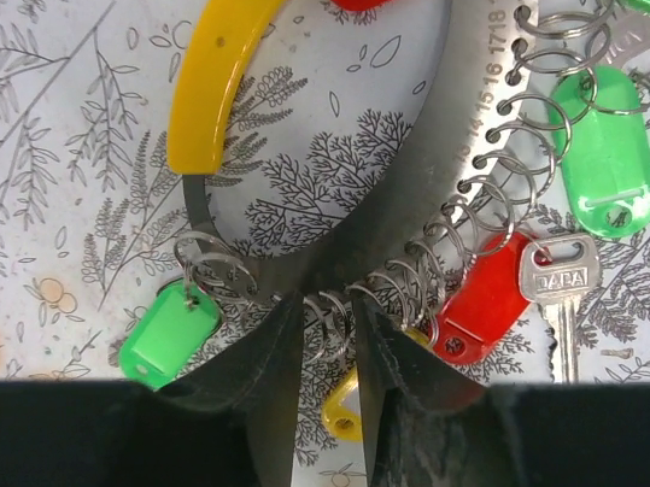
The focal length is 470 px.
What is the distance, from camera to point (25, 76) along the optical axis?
0.519 feet

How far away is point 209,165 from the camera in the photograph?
14.9 cm

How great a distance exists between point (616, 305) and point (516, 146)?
0.194ft

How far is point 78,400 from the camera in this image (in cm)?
3.4

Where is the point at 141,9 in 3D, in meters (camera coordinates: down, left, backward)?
(-0.073, 0.057, -0.147)

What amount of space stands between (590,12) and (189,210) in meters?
0.132

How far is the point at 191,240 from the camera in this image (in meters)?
0.161

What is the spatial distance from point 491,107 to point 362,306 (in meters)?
0.068

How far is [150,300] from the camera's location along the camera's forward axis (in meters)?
0.171

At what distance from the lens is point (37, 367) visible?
0.610 feet

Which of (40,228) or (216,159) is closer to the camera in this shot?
(216,159)

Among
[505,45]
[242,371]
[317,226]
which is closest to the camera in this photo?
[242,371]

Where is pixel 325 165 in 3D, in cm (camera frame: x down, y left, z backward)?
(-2.4, 0.0, -14.9)

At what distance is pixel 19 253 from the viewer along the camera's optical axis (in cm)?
17.5

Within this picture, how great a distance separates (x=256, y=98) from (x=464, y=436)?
127mm

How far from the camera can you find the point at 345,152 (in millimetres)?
147

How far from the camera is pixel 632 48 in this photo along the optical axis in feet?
0.417

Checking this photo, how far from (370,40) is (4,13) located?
0.120 m

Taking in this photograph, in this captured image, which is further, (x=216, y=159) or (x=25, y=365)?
(x=25, y=365)

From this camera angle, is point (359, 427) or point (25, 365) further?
point (25, 365)

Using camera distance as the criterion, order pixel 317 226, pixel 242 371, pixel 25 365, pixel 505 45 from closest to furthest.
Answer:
1. pixel 242 371
2. pixel 505 45
3. pixel 317 226
4. pixel 25 365

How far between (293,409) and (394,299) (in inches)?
1.93

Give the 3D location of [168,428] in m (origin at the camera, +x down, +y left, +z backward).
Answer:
(0.017, 0.014, -0.042)
